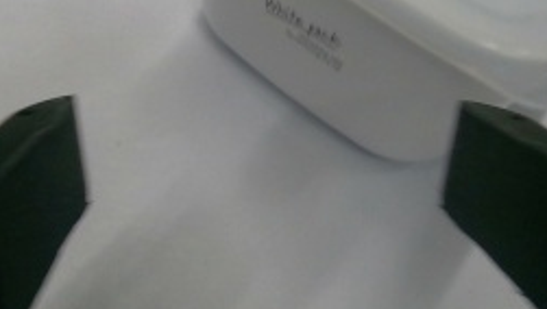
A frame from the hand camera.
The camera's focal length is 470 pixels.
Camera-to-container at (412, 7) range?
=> It's 10.8cm away.
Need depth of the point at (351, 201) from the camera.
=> 15.4cm from the camera.
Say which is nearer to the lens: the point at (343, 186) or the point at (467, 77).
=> The nearer one is the point at (467, 77).
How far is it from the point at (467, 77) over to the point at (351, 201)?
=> approx 5.4cm
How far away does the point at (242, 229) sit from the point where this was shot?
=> It's about 14.1cm away.
